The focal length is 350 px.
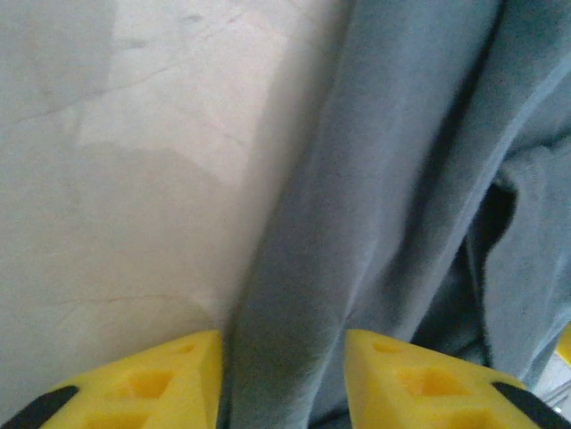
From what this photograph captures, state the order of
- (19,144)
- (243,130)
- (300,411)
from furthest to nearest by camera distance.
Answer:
(300,411), (243,130), (19,144)

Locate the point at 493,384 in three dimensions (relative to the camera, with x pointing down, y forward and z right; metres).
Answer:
(0.031, 0.063, 0.039)

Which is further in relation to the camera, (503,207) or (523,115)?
(503,207)

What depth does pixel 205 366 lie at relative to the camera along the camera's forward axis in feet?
0.248

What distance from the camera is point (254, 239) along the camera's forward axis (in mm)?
88

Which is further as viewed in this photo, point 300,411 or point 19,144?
point 300,411

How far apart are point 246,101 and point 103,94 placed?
0.027m

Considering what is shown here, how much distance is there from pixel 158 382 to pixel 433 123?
95 millimetres

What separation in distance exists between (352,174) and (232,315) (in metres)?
0.048

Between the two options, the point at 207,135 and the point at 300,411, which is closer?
the point at 207,135

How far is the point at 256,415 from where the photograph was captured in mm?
98

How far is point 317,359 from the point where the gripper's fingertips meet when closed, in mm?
10

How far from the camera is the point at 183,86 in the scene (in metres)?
0.066

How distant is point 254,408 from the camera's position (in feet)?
0.322

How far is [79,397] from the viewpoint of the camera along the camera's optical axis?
2.38 inches

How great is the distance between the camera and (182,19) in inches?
2.41

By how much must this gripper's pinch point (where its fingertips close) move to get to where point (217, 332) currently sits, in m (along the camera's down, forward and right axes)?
(-0.006, -0.006, -0.016)

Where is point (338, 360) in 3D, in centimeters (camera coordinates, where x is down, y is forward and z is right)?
(4.6, 11.2, 1.9)

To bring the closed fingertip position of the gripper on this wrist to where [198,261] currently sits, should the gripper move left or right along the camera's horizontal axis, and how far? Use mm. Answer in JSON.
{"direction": "left", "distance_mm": 20}

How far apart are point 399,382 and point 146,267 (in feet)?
0.182

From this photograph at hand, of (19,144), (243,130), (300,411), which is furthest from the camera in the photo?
(300,411)

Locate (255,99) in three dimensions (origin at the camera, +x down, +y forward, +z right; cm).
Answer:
(-2.5, 7.5, -0.5)

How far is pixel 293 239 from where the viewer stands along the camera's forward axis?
3.46 inches

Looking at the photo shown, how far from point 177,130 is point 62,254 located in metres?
0.032

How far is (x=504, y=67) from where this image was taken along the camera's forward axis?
94 millimetres

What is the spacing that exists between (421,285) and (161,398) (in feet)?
0.275

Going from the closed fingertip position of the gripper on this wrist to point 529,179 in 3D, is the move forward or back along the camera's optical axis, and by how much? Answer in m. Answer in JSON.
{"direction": "forward", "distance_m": 0.021}
